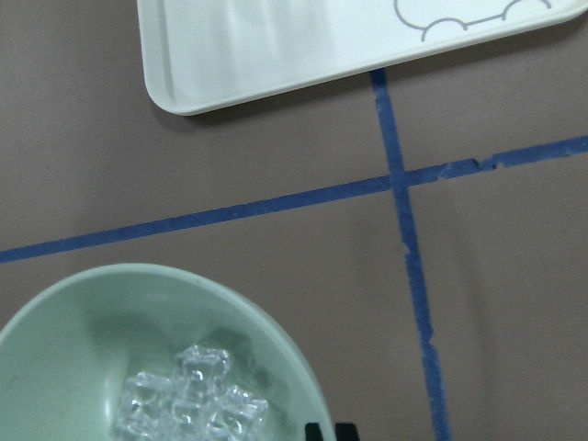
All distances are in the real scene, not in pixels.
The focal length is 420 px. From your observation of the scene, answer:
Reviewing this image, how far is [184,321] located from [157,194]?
153 millimetres

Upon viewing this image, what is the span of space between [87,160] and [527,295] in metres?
0.329

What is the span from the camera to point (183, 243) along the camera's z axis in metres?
0.312

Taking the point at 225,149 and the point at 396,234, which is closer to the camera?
the point at 396,234

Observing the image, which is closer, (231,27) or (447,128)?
(447,128)

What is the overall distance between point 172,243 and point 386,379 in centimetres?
17.7

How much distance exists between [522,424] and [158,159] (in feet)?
0.986

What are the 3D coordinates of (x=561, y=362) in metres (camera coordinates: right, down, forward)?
(0.158, 0.085, 0.251)

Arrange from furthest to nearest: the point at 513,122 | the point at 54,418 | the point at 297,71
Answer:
the point at 297,71
the point at 513,122
the point at 54,418

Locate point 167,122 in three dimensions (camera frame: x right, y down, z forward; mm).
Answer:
(-97, -73, 323)

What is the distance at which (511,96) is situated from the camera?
0.885ft

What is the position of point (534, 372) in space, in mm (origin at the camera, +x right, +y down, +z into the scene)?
(143, 92, 254)

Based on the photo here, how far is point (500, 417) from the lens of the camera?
0.839 feet

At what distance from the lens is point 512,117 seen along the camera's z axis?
0.881 ft

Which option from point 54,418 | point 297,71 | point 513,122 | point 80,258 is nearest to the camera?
point 54,418

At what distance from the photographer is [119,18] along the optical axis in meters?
0.342

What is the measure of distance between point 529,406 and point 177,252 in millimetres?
250

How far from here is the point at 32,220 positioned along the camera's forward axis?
34.4cm

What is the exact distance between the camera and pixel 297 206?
0.295 meters

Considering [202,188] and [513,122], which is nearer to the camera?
[513,122]

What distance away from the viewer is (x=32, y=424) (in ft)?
0.608

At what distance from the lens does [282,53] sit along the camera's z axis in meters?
0.305

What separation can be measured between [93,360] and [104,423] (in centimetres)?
3.0
